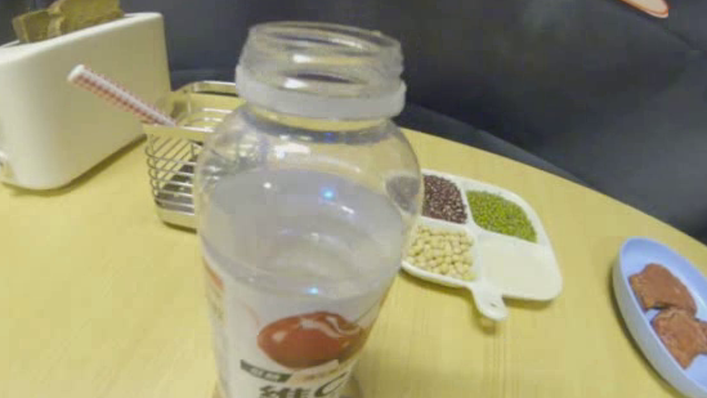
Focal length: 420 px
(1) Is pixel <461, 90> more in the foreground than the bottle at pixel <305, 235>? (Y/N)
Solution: N
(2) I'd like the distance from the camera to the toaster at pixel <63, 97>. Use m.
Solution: It's 0.31 m away.
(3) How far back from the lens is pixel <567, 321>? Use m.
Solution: I'd say 0.29 m.
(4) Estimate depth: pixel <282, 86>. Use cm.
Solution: Close to 8 cm.
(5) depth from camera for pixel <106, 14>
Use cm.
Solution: That's 36 cm.
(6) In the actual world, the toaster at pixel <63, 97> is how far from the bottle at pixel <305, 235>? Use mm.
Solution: Somewhere around 346 mm.
